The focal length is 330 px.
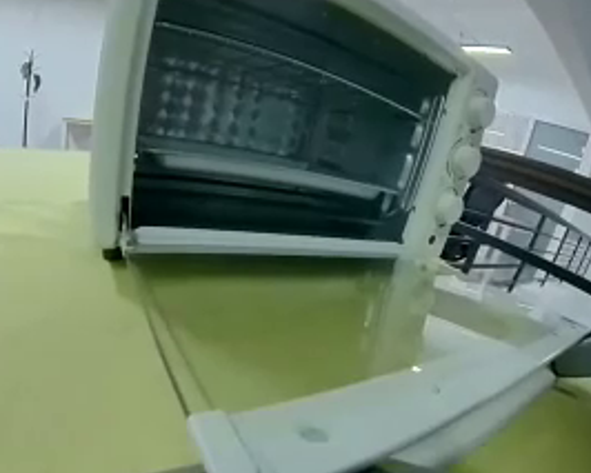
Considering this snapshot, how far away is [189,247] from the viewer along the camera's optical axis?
0.863 feet

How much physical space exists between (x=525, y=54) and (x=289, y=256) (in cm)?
530.1

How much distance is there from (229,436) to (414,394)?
2.69 inches

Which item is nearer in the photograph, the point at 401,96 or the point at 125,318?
the point at 125,318

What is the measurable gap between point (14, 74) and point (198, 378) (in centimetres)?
601.7

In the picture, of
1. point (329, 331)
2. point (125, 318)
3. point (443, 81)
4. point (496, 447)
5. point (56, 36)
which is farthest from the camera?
point (56, 36)

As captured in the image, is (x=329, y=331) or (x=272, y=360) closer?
(x=272, y=360)

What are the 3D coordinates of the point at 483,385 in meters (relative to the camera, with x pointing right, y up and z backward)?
(0.079, -0.059, -0.119)

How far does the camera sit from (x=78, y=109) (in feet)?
14.849

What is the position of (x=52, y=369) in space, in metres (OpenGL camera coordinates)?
(-0.122, -0.062, -0.135)

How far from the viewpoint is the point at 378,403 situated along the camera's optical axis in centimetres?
10.5

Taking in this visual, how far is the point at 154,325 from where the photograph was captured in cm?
19.4

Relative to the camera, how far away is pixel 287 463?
81mm

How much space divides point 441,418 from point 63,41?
241.52 inches

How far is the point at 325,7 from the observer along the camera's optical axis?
0.275m

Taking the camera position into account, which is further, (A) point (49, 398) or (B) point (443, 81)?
(B) point (443, 81)

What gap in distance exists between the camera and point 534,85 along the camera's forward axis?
4.335 metres

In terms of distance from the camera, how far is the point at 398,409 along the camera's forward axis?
103 mm

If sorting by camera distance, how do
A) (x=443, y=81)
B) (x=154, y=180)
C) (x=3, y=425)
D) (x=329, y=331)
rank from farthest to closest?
(x=443, y=81) → (x=154, y=180) → (x=329, y=331) → (x=3, y=425)

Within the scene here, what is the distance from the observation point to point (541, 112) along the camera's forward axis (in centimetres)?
435.3

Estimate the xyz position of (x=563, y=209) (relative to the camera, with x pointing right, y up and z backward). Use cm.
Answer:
(388.8, 52.8, -421.8)

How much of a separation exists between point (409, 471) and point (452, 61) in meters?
0.396

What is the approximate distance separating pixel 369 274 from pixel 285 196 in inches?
5.13
